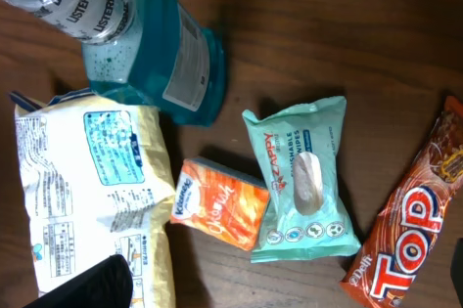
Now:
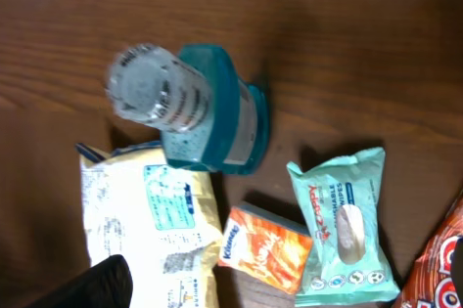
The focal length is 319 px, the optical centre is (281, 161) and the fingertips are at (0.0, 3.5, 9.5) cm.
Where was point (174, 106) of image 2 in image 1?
out of view
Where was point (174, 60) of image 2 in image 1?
out of view
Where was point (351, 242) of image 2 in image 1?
[310, 194]
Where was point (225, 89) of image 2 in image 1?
[156, 3]
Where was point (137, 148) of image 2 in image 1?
[78, 95]
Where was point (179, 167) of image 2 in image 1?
[106, 93]
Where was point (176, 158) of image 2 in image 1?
[99, 79]
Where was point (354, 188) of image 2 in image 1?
[312, 135]
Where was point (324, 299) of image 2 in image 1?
[281, 255]
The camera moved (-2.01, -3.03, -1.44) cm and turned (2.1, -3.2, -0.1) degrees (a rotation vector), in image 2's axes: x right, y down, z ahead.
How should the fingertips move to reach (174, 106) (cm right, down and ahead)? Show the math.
In image 1: out of view, so can't triangulate
Depth by eye ≈ 12.3 cm
Right of the camera = (x - centre x) × depth / focal length = (174 - 281) × 12.3 / 319 = -4.1 cm
Down from the camera = (y - centre y) × depth / focal length = (106 - 161) × 12.3 / 319 = -2.1 cm
From the fingertips = (right, down, depth) - fingertips = (-4.1, -2.1, 12.3) - (0.0, 3.5, 9.5) = (-4.1, -5.6, 2.8) cm
If I closed now, would that point be between the fingertips? no
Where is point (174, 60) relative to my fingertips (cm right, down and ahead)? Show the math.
In image 1: out of view, so can't triangulate
Depth by eye ≈ 12.3 cm
Right of the camera = (x - centre x) × depth / focal length = (174 - 281) × 12.3 / 319 = -4.1 cm
Down from the camera = (y - centre y) × depth / focal length = (60 - 161) × 12.3 / 319 = -3.9 cm
From the fingertips = (right, down, depth) - fingertips = (-4.1, -3.9, 12.3) - (0.0, 3.5, 9.5) = (-4.1, -7.4, 2.8) cm
If I closed now, would that point be between the fingertips? no
